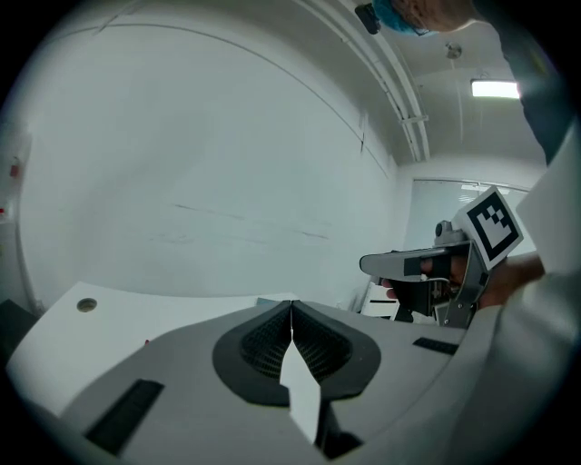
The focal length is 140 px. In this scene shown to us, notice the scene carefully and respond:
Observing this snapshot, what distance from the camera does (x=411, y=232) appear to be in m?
1.753

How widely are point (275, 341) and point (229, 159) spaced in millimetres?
723

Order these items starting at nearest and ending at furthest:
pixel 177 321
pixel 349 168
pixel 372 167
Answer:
pixel 177 321 → pixel 349 168 → pixel 372 167

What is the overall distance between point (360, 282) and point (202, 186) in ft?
6.234

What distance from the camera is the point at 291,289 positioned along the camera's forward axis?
3.059 ft

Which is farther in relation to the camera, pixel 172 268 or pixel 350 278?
pixel 350 278

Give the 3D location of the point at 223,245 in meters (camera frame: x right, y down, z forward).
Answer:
(-0.327, 0.061, 0.637)

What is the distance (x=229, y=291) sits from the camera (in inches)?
26.54

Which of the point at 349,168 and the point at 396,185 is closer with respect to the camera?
the point at 349,168

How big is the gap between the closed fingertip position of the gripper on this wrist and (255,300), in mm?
486

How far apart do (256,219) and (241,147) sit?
1.251 feet

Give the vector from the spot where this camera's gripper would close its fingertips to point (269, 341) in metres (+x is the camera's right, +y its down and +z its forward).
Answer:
(-0.021, 0.014, -0.037)

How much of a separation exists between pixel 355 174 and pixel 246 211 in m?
1.083

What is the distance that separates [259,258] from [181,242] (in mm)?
406

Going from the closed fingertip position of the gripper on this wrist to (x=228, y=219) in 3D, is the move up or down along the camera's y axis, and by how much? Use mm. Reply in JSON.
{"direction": "up", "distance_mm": 122}

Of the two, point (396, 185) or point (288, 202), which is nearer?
point (288, 202)

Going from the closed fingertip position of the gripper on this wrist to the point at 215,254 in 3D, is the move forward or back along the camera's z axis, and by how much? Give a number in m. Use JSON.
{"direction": "forward", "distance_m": 0.508}

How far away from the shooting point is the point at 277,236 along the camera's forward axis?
807 millimetres

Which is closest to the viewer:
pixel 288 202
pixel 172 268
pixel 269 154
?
pixel 172 268

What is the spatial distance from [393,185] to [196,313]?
2706 millimetres

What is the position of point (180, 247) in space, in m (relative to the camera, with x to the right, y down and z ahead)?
(-0.494, 0.064, 0.520)

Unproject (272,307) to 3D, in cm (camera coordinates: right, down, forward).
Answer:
(-1.3, 5.5, 9.4)

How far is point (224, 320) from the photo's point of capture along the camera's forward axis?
2.73 inches

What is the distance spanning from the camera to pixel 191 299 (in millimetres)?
390

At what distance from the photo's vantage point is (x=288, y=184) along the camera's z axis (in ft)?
2.609

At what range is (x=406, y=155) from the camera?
1839 mm

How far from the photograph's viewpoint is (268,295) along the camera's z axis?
0.579 meters
